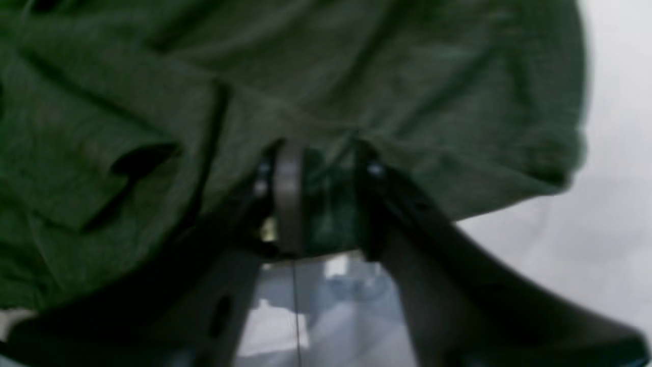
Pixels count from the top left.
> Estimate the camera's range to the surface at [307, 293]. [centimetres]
16.1 cm
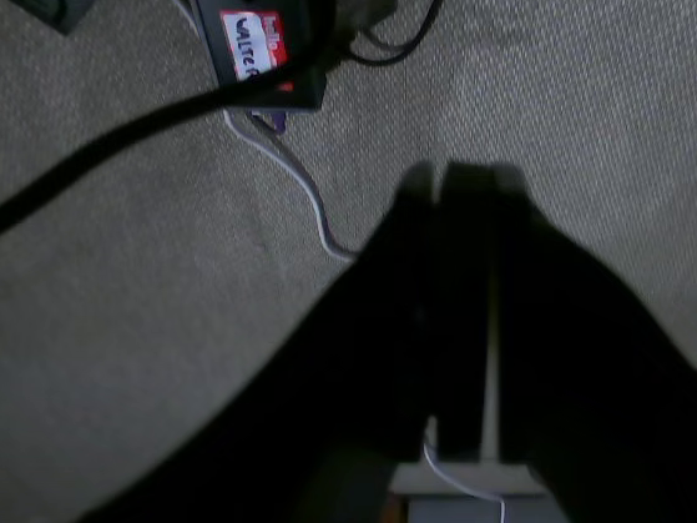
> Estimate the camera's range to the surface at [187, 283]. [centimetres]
99.6 cm
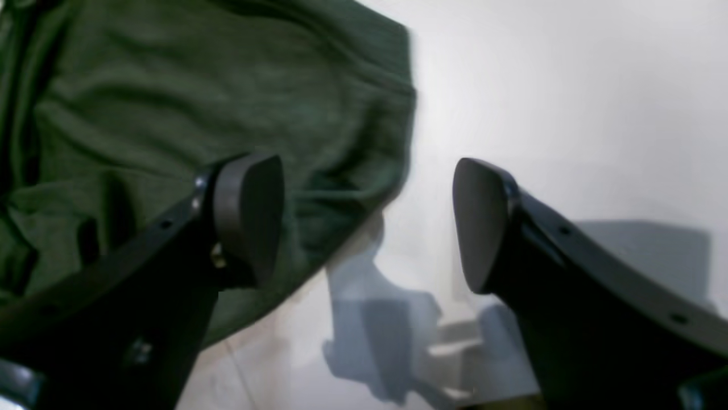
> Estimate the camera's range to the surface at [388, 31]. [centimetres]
12.5 cm
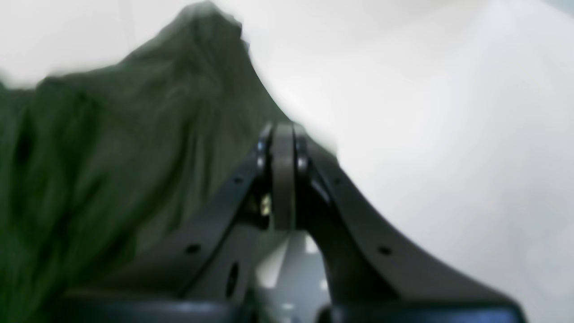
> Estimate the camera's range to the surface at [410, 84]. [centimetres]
22.3 cm
